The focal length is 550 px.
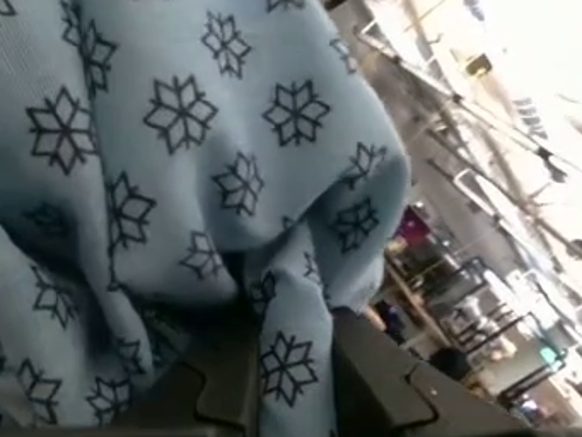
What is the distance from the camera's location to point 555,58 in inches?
174.61

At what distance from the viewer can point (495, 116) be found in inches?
195.59

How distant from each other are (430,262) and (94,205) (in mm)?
5354

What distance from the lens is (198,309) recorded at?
0.304 feet

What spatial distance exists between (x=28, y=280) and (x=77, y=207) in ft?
0.047

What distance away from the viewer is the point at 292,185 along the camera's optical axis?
9.4 cm

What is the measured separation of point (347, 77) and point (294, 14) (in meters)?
0.015

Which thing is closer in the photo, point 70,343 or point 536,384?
point 70,343

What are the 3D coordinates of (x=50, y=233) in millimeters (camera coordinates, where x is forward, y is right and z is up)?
(88, -40, -2)

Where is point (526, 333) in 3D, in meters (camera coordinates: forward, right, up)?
(4.967, 1.983, -0.984)

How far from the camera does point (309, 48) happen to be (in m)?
0.097

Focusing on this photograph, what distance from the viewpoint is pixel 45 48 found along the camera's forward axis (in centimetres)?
8.1

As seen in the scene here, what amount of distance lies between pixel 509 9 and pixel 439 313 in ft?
8.529

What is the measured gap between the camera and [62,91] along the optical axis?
0.082m

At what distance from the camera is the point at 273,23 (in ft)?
0.317

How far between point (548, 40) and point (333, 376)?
4.895 metres

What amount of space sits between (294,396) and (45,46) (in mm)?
65

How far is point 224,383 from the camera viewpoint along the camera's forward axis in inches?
2.67

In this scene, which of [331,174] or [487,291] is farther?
[487,291]

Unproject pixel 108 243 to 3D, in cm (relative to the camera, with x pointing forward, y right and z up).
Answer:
(8.7, -3.0, -0.4)

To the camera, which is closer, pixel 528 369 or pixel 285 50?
pixel 285 50
